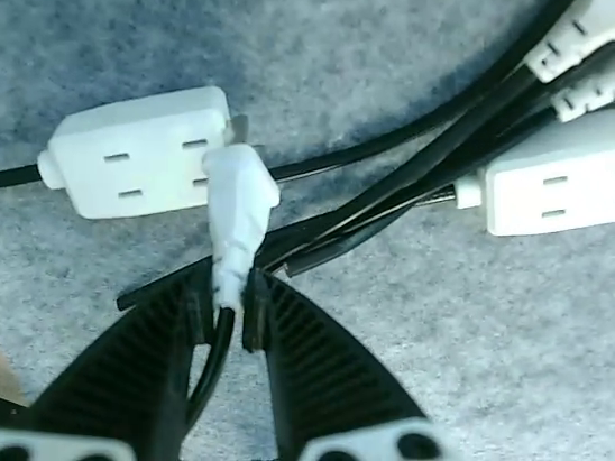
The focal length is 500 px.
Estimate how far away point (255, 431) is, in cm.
24.6
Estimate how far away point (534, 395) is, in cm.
23.5
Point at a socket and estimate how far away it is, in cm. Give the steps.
Pixel: (139, 153)
Endpoints: (41, 173), (230, 141)
Size in pixels = √((230 - 41)² + (173 - 141)²) = 192 px
Real size ≈ 5.8 cm
Depth = focal length · real size / size in pixels = 500 · 5.8 / 192 = 15.1 cm
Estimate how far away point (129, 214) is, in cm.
15.4
